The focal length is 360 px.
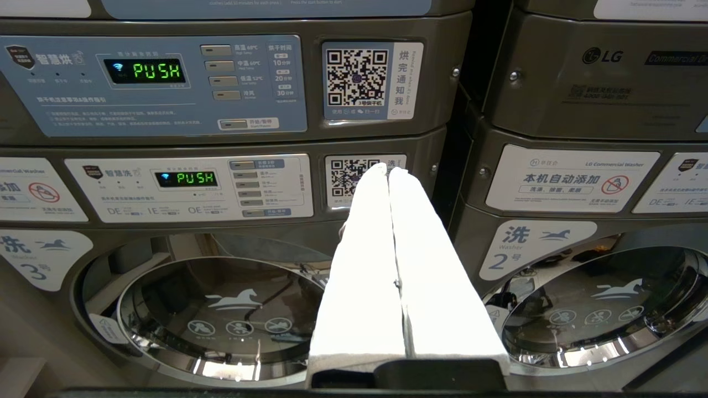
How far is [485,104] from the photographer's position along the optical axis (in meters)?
0.448

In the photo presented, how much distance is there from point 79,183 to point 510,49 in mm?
528

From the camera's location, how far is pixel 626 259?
63.0 centimetres

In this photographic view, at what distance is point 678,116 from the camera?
40.8 centimetres

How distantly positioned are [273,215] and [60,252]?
34.0cm

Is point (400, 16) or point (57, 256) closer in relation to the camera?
point (400, 16)

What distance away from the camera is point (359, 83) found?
1.238 ft

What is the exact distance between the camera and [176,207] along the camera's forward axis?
1.530 feet

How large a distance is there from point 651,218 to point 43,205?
843 mm

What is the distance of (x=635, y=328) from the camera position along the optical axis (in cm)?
79.8

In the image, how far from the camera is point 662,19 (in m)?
0.338

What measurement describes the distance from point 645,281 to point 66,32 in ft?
3.069

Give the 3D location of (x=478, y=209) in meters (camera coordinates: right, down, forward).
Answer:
(0.182, 0.011, 0.532)

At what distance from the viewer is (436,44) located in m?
0.360

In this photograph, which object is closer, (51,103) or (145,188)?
(51,103)

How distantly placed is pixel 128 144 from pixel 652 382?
4.641ft

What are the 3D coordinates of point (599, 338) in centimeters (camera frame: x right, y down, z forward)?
(55.9, 31.1, 81.5)

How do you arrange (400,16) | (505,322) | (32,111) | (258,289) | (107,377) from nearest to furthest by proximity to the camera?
1. (400,16)
2. (32,111)
3. (258,289)
4. (505,322)
5. (107,377)

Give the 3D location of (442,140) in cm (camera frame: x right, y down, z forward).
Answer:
(11.3, -7.9, 46.3)

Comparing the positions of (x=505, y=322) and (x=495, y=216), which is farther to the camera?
(x=505, y=322)

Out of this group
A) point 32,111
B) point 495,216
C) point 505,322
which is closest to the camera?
point 32,111

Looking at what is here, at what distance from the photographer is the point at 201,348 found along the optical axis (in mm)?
751

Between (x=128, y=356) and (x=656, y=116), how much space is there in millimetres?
983
